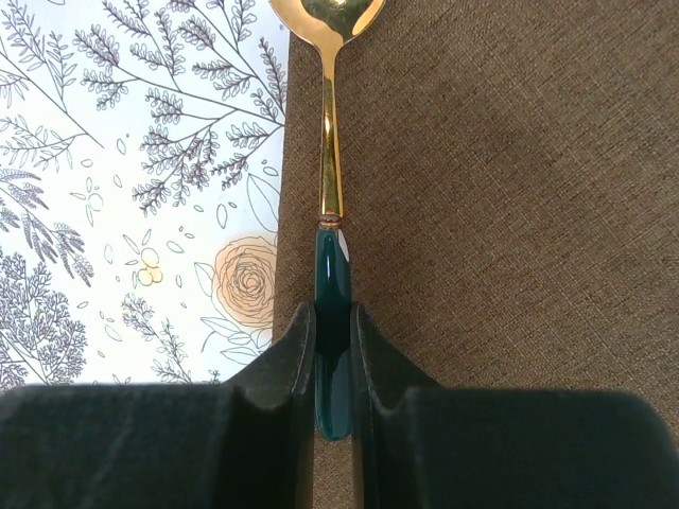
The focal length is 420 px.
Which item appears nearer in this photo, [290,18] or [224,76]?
[290,18]

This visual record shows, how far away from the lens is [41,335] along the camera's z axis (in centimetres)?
21.1

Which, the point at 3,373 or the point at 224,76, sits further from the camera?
the point at 3,373

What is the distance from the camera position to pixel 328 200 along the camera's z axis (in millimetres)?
144

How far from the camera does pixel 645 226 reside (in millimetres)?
133

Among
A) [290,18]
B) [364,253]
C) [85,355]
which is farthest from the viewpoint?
[85,355]

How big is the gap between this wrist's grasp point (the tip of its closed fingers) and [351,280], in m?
0.016

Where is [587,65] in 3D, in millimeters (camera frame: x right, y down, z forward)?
(78, -61, 130)

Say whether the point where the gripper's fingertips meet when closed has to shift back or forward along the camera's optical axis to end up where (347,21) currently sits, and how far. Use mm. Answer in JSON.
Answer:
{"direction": "back", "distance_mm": 19}

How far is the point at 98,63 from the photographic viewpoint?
0.582 feet

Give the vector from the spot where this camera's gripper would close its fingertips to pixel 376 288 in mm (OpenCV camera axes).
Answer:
(15, -8, 9)

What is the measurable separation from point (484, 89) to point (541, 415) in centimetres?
13.0

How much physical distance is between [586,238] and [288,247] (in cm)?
10.6

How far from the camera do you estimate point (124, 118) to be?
0.178 meters

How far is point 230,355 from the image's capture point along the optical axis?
0.183 metres

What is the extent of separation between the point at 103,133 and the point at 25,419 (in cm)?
18.3

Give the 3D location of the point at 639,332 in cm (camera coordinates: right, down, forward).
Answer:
(10.0, 2.5, 13.8)

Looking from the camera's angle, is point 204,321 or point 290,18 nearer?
point 290,18

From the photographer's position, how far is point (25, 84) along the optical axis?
18.9 centimetres

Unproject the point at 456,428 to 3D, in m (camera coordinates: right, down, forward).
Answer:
(0.009, 0.013, 0.032)

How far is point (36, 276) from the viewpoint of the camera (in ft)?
0.675

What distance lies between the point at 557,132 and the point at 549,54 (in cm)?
2.5

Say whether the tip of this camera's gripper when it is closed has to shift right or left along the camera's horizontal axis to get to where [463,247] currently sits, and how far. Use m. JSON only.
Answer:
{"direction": "right", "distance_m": 0.045}

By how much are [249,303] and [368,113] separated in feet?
0.296

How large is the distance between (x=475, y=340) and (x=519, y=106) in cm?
8.2

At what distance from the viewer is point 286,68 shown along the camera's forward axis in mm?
157

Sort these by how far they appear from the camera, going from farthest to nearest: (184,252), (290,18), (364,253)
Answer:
1. (184,252)
2. (364,253)
3. (290,18)
